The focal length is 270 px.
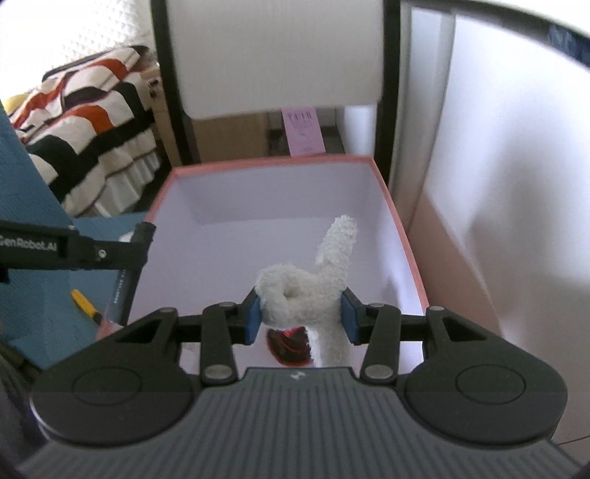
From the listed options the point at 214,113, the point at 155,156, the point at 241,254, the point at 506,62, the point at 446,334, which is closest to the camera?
the point at 446,334

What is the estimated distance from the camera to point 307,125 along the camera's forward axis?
1168 millimetres

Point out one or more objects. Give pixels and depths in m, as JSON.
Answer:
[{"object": "striped bed", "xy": [81, 122], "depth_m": 0.579}, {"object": "white fluffy plush toy", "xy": [313, 280], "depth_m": 0.136}]

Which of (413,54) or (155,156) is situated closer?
(413,54)

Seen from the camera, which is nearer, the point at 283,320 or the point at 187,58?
the point at 283,320

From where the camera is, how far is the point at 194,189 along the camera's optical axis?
1.311ft

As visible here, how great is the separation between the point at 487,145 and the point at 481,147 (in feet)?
0.034

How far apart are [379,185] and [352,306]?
0.268m

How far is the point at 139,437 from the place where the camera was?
0.033 metres

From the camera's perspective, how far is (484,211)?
0.732 ft

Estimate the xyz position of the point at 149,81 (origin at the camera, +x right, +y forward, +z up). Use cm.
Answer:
(-53.2, 75.7, 52.5)

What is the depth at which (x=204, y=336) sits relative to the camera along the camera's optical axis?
0.073 metres

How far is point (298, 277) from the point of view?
135 mm

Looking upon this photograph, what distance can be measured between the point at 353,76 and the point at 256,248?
0.292 meters

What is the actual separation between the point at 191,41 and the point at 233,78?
0.275 ft

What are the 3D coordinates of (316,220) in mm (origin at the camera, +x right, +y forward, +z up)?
(25, 451, 16)

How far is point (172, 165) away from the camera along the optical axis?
3.415 ft

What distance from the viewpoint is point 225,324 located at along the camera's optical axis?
8.1 cm
